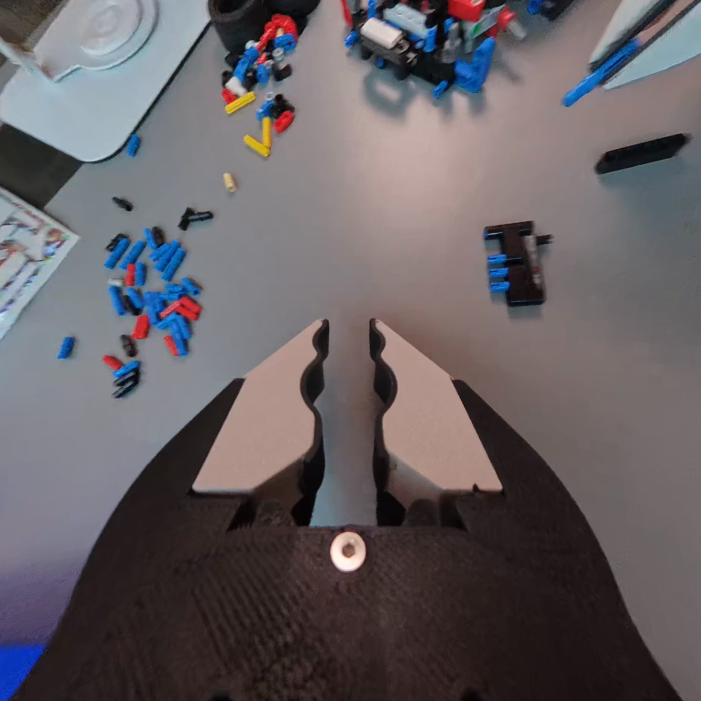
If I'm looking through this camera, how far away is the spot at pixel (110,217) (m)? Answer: 0.223 meters
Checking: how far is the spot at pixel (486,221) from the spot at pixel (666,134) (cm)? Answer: 10.3 centimeters
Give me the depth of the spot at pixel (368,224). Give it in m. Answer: 0.184 meters
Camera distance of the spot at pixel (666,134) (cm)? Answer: 16.0 centimeters
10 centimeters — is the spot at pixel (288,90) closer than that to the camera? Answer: nope
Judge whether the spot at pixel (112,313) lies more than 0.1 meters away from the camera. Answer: yep
